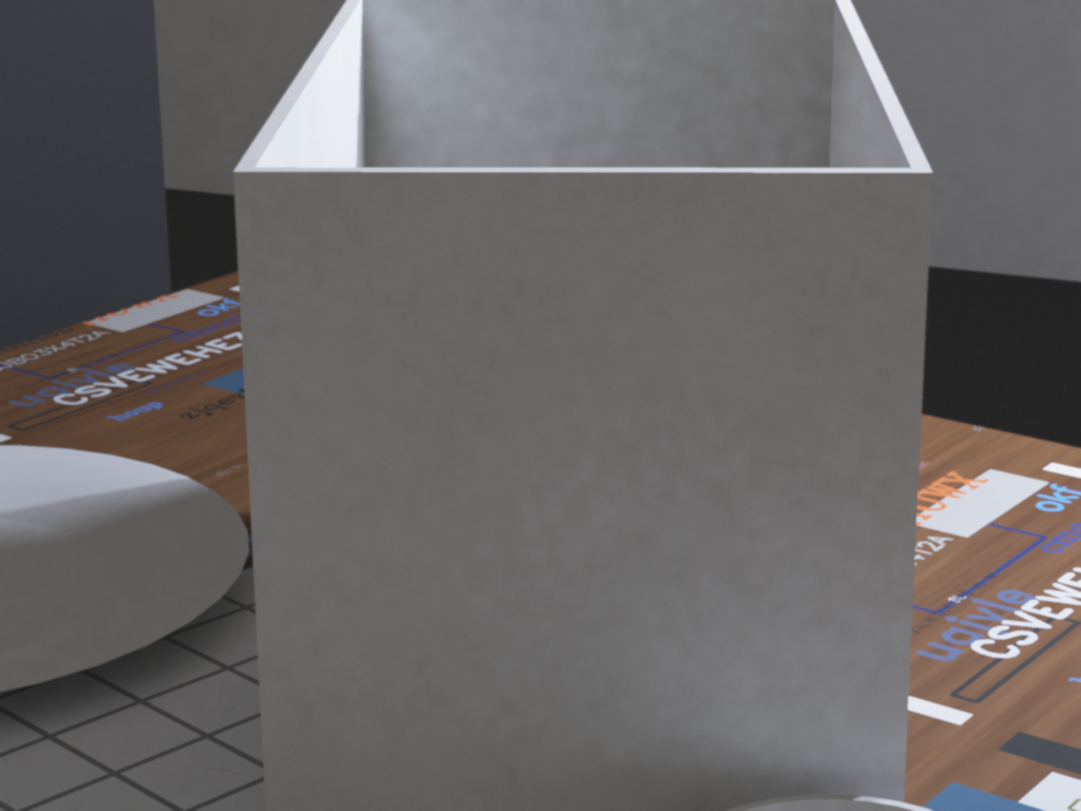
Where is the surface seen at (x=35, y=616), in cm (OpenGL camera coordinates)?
(-19.4, -8.1, -93.5)

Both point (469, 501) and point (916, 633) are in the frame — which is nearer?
point (469, 501)

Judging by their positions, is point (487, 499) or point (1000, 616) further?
point (1000, 616)

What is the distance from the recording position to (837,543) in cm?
73.1

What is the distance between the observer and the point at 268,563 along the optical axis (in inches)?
29.14

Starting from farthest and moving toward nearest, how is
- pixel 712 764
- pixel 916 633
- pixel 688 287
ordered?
pixel 916 633 > pixel 712 764 > pixel 688 287

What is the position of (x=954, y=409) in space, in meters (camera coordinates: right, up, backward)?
(0.608, -0.006, -3.576)

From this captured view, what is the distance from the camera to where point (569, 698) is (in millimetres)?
751

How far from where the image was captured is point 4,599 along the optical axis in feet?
3.118

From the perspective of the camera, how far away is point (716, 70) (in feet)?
3.224

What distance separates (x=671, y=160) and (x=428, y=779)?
0.331 m

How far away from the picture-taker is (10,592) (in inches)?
37.68

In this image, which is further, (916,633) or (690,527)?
(916,633)

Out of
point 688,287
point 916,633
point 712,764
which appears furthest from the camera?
point 916,633

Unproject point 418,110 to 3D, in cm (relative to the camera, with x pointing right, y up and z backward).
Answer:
(-5.0, 12.0, -99.3)

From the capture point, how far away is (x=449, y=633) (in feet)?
2.446

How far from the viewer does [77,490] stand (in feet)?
3.420

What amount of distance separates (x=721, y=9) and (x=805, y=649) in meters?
0.328

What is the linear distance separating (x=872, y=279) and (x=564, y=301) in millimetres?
89

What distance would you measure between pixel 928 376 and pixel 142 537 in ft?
9.286

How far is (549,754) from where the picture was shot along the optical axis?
2.486 feet

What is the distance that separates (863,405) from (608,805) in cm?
15.3

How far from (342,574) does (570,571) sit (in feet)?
0.227
